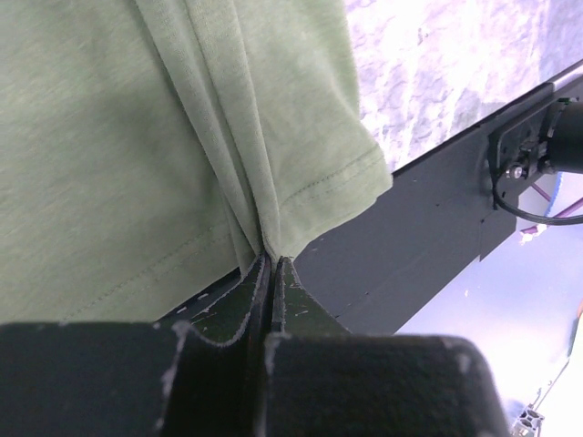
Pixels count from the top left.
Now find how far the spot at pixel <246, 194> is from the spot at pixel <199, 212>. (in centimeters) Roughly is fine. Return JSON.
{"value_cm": 2}
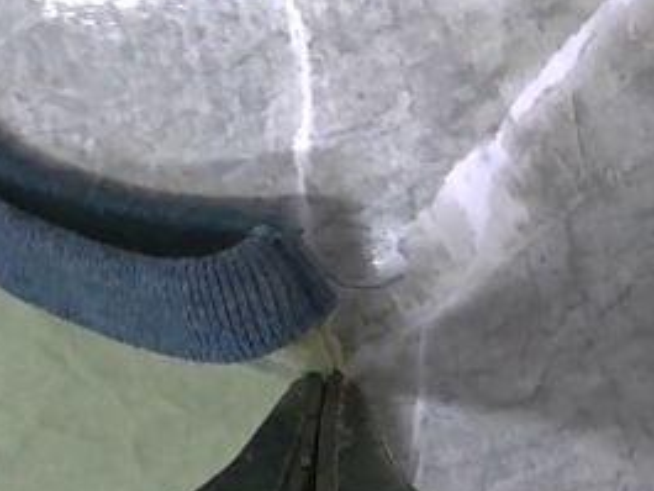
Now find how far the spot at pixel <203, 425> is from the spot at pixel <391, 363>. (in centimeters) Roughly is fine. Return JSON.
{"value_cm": 4}
